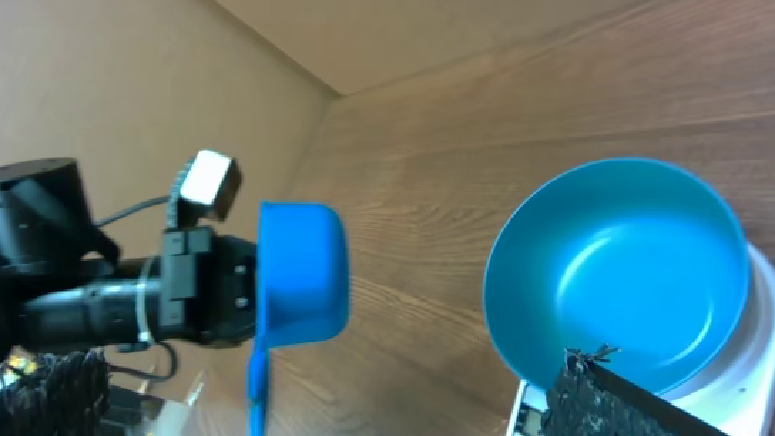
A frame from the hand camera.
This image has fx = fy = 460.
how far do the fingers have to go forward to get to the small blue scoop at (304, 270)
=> It's 0.135m.
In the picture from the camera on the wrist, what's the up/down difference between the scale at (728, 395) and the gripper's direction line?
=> 0.147m down in the tool frame.
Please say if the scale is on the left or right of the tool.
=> Should be right.
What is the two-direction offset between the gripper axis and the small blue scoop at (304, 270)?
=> In the end effector's frame, pointing the fingers straight at the small blue scoop at (304, 270) calls for a shift of 0.016m to the left and 0.058m down.
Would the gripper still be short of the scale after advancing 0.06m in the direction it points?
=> yes
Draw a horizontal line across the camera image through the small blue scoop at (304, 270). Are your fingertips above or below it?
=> In the camera image, the fingertips are below the small blue scoop at (304, 270).
